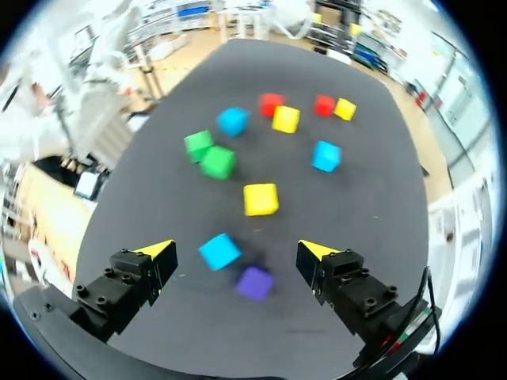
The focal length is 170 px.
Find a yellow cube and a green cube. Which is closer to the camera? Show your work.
Yellow cube: pixel (261, 198), depth ≈ 18.8 cm
Green cube: pixel (198, 142), depth ≈ 22.2 cm
Depths: 18.8 < 22.2
Answer: yellow cube
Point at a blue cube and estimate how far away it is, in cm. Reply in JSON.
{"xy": [219, 252], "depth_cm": 16.2}
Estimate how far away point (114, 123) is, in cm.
43.4
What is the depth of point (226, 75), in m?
0.348
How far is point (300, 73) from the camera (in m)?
0.361
